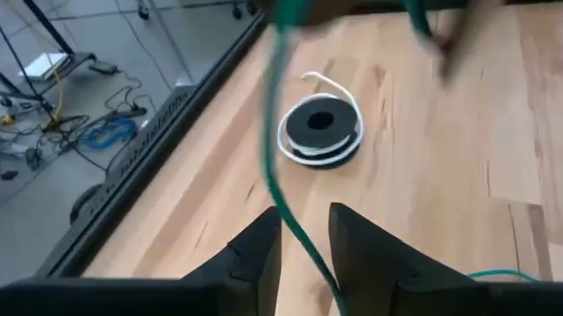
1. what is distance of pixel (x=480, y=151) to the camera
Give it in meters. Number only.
0.270
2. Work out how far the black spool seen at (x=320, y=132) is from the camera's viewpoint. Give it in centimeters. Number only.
28.6
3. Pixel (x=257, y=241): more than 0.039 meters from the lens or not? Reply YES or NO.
YES
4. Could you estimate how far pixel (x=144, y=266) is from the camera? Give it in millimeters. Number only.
273
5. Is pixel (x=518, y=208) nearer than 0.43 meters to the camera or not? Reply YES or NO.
YES
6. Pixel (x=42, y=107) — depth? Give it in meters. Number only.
2.213
